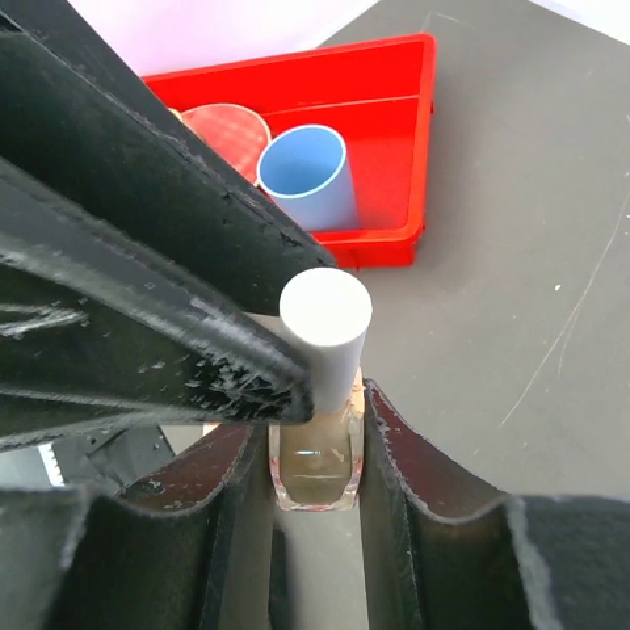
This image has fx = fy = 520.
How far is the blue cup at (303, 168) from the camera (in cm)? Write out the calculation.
True size ≈ 10.1 cm
Edge pixels: (297, 127), (313, 230)
Size in the image = sqrt((313 - 297)^2 + (230 - 127)^2) = 104 px
Distance from the camera = focal length * true size / size in the image = 520 * 10.1 / 104 = 50.5 cm
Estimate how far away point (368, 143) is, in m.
0.648
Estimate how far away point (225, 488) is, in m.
0.075
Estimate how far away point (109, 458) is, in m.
0.540
